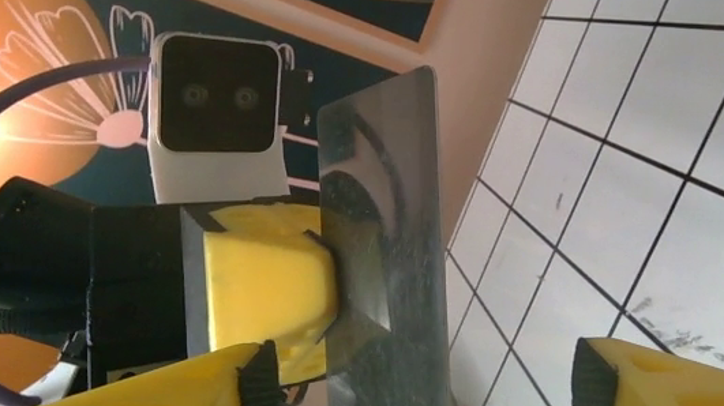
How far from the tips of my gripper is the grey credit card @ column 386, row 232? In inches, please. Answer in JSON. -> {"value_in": 1.1}
